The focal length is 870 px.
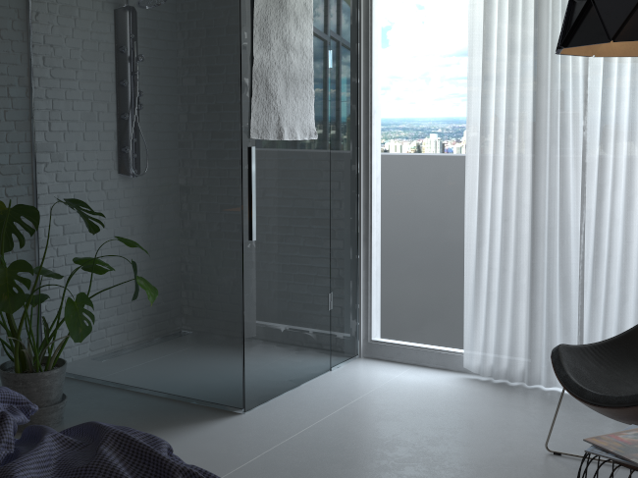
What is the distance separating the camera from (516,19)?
4.42 meters

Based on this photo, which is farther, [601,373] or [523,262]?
[523,262]

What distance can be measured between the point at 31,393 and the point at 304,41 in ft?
7.08

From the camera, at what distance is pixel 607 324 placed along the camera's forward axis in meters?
4.37

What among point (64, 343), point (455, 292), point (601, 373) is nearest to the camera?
point (601, 373)

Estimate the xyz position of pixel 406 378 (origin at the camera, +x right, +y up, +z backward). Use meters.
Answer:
(0.47, -0.75, -4.75)

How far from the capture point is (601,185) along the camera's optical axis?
427 centimetres

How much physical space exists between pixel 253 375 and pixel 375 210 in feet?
4.49

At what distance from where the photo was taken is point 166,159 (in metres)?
4.22

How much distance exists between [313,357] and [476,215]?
1.16 metres

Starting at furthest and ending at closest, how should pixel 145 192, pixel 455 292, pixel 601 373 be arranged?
1. pixel 455 292
2. pixel 145 192
3. pixel 601 373

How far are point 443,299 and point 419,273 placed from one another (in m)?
0.20

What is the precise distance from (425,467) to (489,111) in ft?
6.37

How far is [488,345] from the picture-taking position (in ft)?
15.4

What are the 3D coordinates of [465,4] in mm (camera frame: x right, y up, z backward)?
(790, 1266, -4674)

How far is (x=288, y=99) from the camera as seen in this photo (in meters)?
4.30

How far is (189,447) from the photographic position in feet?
12.2

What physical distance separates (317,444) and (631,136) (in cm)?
206

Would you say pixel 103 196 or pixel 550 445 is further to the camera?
pixel 103 196

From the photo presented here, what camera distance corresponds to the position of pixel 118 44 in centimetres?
430

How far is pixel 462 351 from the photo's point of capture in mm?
4876

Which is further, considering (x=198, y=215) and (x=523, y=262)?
(x=523, y=262)

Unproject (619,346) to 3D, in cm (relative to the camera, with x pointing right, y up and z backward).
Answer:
(126, -45, -373)
